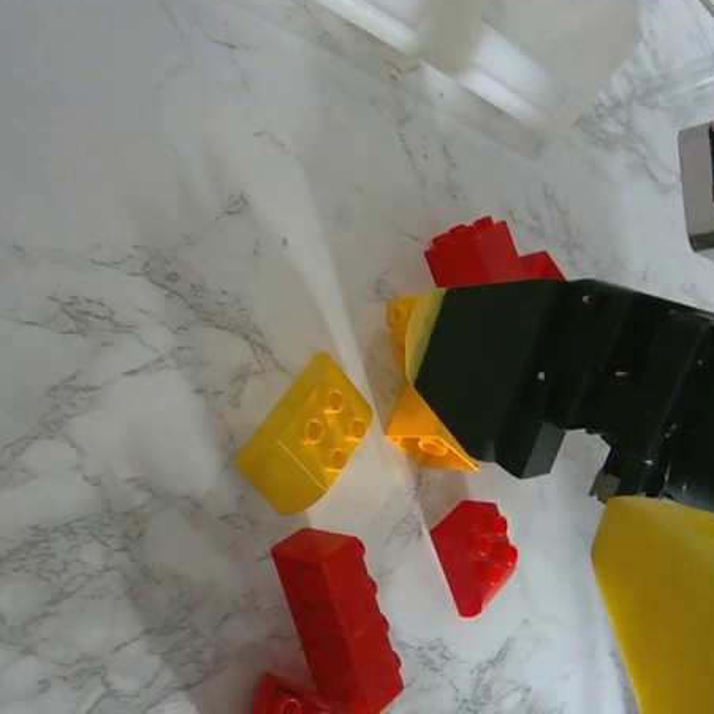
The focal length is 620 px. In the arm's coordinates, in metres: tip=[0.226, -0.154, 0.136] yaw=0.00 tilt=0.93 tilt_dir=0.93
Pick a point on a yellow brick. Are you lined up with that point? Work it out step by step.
Yellow brick: at (311, 434)
Where the gripper would land if lowered vertically: (33, 479)
Offset right in the picture: about 0.095 m
Offset up in the picture: about 0.017 m
Picture right, in the arm's axes = (cos(yaw), sin(yaw)) = (cos(0.00), sin(0.00)) = (1.000, 0.000)
Picture up, in the arm's axes = (-sin(yaw), cos(yaw)) = (0.000, 1.000)
Move = offset right * picture right + offset up * picture up = 0.095 * (1.000, 0.000) + 0.017 * (0.000, 1.000) = (0.095, 0.017) m
Goal = tip + move = (0.226, -0.154) + (0.095, 0.017) = (0.321, -0.137) m
Length of the move = sqrt(0.095^2 + 0.017^2) = 0.097 m
Lined up (within 0.02 m)? 0.097 >= 0.02, so no
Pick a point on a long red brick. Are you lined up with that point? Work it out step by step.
Long red brick: at (342, 610)
Where the gripper would land if lowered vertically: (33, 479)
Offset right in the picture: about 0.102 m
Offset up in the picture: about -0.046 m
Picture right, in the arm's axes = (cos(yaw), sin(yaw)) = (cos(0.00), sin(0.00)) = (1.000, 0.000)
Picture up, in the arm's axes = (-sin(yaw), cos(yaw)) = (0.000, 1.000)
Move = offset right * picture right + offset up * picture up = 0.102 * (1.000, 0.000) + (-0.046) * (0.000, 1.000) = (0.102, -0.046) m
Goal = tip + move = (0.226, -0.154) + (0.102, -0.046) = (0.328, -0.200) m
Length of the move = sqrt(0.102^2 + (-0.046)^2) = 0.112 m
Lined up (within 0.02 m)? 0.112 >= 0.02, so no
